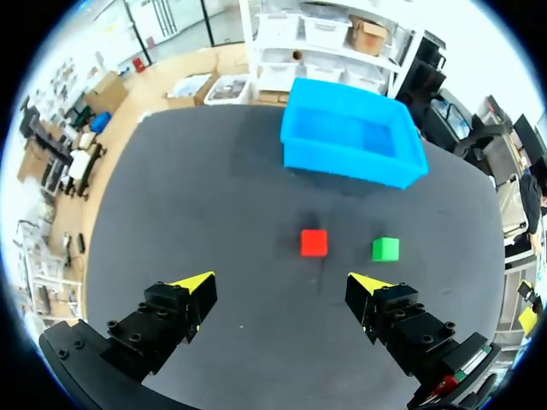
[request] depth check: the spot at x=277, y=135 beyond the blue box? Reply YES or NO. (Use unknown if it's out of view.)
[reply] YES
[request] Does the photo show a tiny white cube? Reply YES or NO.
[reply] NO
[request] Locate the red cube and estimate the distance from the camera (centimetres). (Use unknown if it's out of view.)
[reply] x=314, y=243, 21.4 cm
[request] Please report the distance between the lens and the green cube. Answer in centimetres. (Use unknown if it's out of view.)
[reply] 21.0 cm
